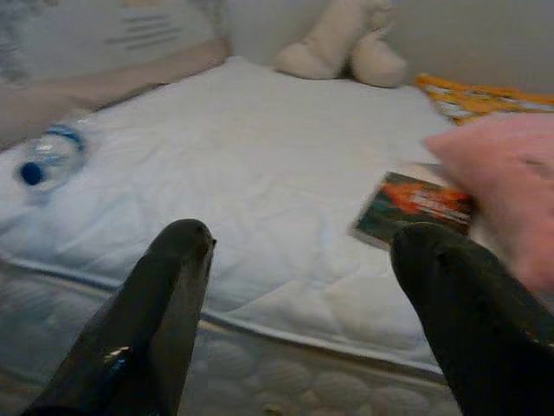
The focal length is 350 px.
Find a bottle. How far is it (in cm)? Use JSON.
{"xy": [56, 155], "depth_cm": 47.1}
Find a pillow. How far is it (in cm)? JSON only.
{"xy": [499, 156], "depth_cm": 46.4}
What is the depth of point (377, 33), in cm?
123.8
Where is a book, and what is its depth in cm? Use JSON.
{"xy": [404, 199], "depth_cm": 52.1}
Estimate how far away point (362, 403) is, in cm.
41.1
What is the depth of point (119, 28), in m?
0.83
